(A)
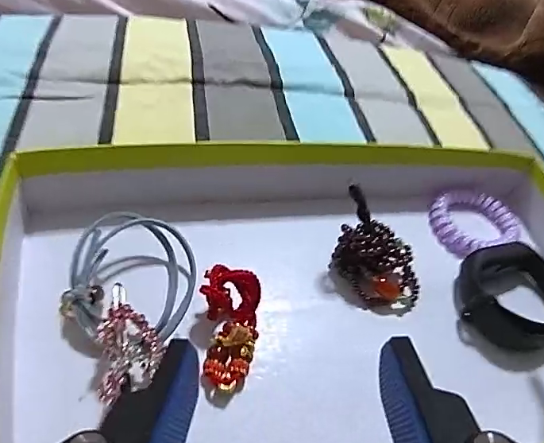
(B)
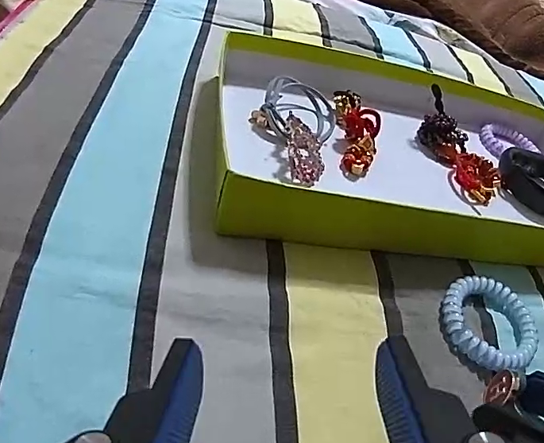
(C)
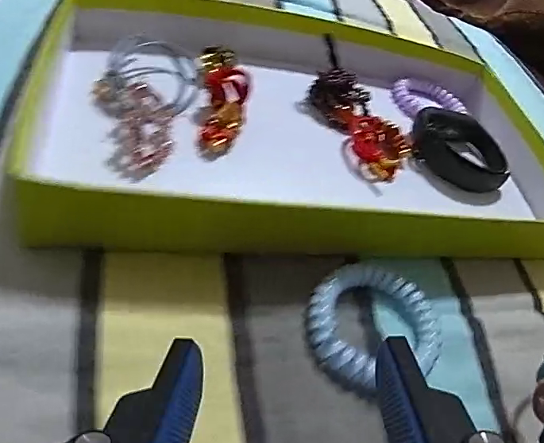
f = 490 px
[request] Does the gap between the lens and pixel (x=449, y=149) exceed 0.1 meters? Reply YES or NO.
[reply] YES
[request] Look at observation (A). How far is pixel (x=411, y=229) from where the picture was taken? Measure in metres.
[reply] I'd estimate 0.240 meters.
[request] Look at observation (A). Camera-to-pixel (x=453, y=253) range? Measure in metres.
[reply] 0.235 meters from the camera.
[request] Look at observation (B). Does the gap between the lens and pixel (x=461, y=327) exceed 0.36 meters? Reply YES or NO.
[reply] NO
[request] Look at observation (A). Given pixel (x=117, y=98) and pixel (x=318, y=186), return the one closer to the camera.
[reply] Pixel (x=318, y=186) is closer.
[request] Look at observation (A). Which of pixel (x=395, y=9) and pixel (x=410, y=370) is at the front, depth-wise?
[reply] That's pixel (x=410, y=370).
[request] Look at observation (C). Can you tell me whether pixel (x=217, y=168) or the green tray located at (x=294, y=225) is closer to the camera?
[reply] The green tray located at (x=294, y=225) is the nearer one.
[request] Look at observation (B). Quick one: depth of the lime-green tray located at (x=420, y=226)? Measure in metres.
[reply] That's 0.219 meters.
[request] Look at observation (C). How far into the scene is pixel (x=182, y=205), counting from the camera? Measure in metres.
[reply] 0.156 meters.
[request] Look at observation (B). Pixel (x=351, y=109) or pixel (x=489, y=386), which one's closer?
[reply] Pretty sure it's pixel (x=489, y=386).
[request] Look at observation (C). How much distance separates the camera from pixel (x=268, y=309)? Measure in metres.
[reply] Approximately 0.174 meters.
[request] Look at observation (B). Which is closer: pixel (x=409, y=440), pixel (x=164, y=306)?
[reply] That would be pixel (x=409, y=440).
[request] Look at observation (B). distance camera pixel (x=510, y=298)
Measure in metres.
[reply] Estimated at 0.221 meters.
